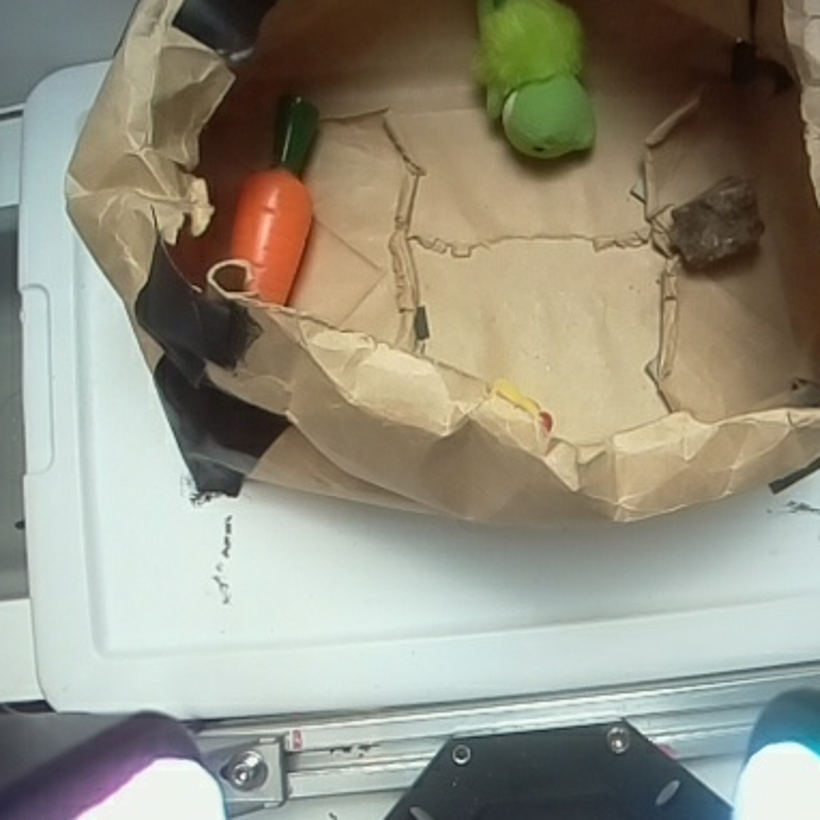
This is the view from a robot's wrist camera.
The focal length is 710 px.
### What's the actual width across the small dark brown-grey rock? Answer in cm.
about 3.6 cm

### If you measured straight from the fuzzy green plush toy seen at (535, 78) to the small dark brown-grey rock seen at (720, 224) with a ruler, what would you get? Answer in cm.
about 9.3 cm

